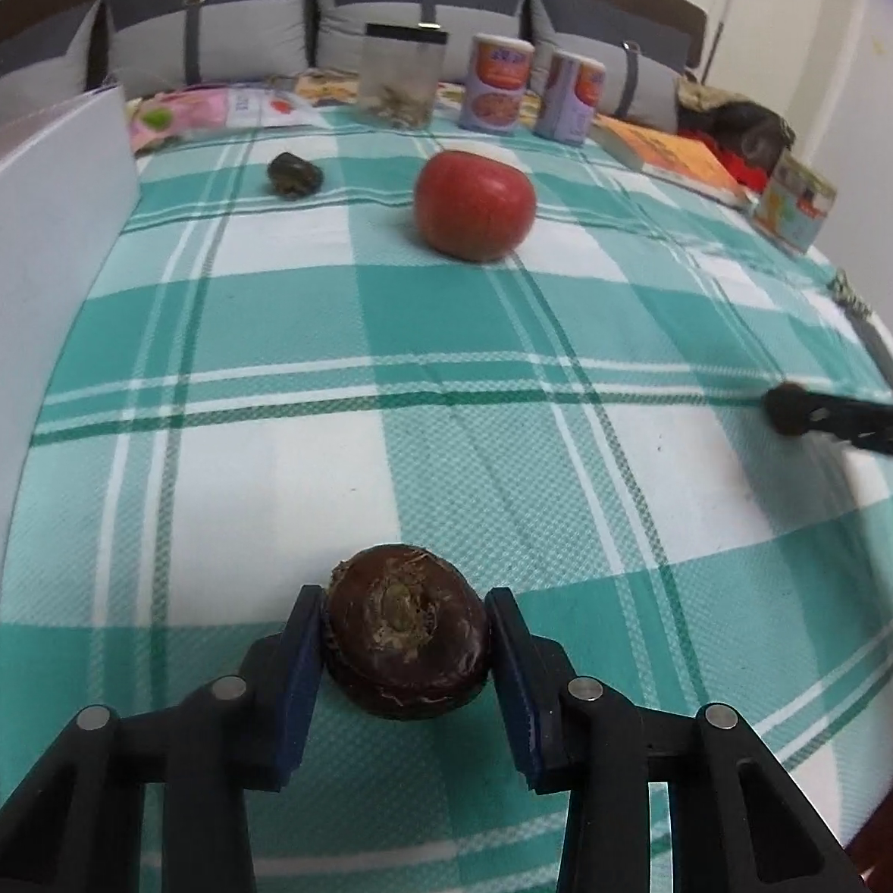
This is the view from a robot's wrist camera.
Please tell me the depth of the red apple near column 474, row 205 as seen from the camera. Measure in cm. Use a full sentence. The depth of the red apple near column 474, row 205 is 20.2 centimetres.
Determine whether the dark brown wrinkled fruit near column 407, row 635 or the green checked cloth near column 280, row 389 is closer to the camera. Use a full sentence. In this photo, of the dark brown wrinkled fruit near column 407, row 635 and the green checked cloth near column 280, row 389, the one closer to the camera is the dark brown wrinkled fruit.
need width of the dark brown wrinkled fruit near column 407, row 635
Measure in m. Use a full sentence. The dark brown wrinkled fruit near column 407, row 635 is approximately 0.037 metres in width.
